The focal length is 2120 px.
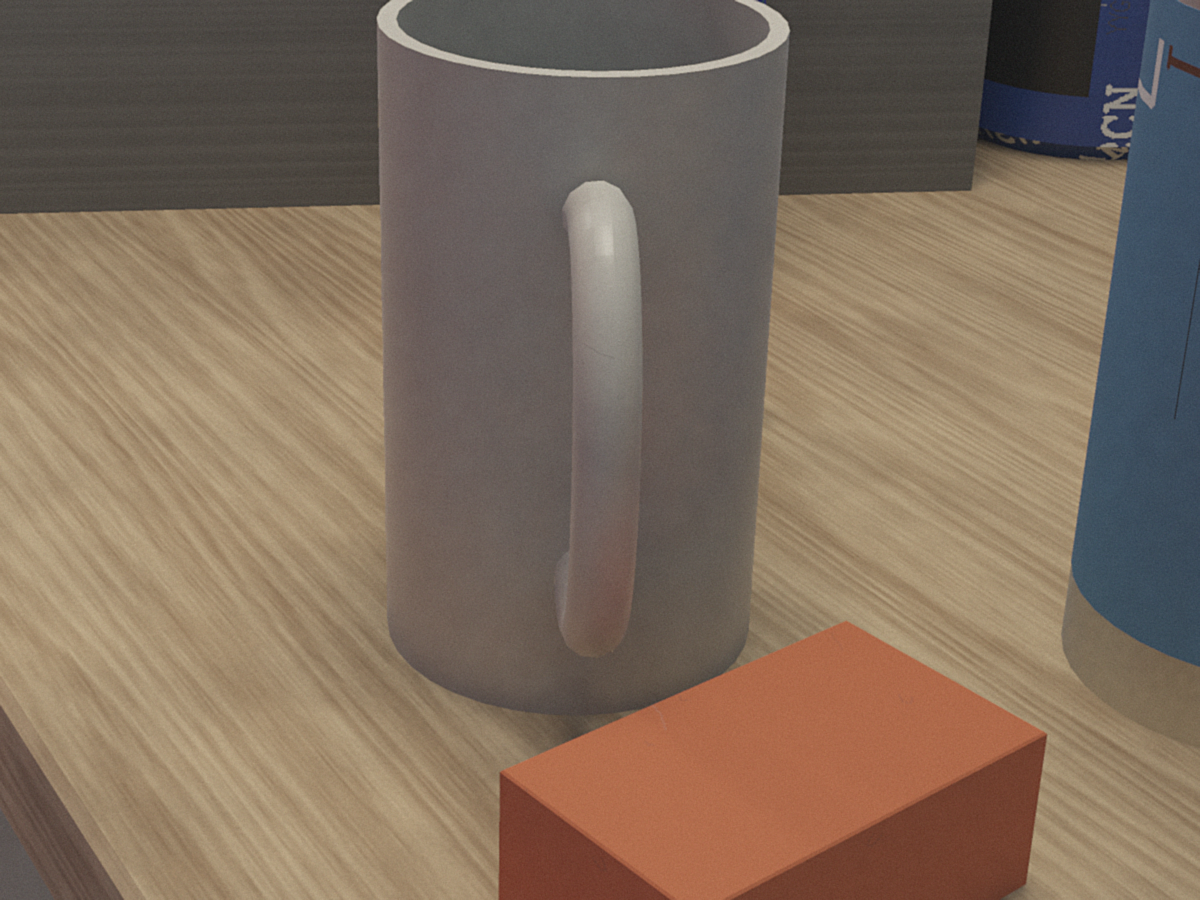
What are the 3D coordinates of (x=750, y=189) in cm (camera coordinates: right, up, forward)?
(2.3, 4.0, 32.9)

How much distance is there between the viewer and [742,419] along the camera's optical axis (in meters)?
0.35

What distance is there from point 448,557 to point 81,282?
212mm

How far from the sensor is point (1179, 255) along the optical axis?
12.88 inches

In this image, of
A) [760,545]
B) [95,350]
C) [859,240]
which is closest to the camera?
[760,545]

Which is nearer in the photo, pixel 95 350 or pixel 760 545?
pixel 760 545

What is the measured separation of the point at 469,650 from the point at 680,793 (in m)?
0.07

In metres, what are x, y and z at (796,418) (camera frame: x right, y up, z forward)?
(0.043, 0.007, 0.465)

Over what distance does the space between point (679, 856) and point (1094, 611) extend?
0.383 ft

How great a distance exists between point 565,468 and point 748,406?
3.5cm

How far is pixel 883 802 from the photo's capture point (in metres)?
0.29

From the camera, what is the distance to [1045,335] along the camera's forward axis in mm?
512

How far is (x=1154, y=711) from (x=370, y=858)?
133mm

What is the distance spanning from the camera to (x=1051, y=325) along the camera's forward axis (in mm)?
518

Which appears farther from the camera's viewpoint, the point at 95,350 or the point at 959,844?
the point at 95,350

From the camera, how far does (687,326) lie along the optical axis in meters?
0.33

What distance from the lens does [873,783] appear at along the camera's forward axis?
292mm

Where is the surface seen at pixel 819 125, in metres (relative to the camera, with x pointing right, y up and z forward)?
(0.061, 0.091, 0.593)

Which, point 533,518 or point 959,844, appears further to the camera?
point 533,518

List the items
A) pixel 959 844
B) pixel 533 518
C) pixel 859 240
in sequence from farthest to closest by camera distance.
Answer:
pixel 859 240 > pixel 533 518 > pixel 959 844

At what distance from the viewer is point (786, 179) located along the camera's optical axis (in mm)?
599

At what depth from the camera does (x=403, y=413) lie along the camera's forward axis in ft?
1.14

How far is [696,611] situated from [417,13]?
0.11m
